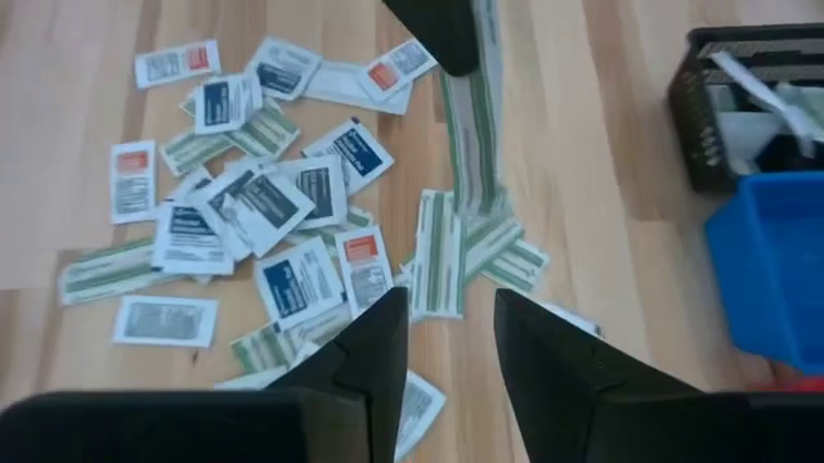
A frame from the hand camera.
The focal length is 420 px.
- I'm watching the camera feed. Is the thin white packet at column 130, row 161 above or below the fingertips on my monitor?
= Above.
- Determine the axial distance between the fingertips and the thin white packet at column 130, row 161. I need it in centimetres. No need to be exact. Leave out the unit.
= 21
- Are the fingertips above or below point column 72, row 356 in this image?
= Above.
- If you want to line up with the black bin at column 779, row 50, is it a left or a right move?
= right
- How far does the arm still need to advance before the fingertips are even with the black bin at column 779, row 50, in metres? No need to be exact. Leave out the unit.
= 0.23
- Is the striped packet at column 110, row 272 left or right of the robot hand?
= left
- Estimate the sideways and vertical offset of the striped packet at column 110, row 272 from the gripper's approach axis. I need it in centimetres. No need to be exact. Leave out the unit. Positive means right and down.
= (-22, 7)
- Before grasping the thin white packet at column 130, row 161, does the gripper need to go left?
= Yes.
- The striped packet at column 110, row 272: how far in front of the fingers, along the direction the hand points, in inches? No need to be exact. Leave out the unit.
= 6
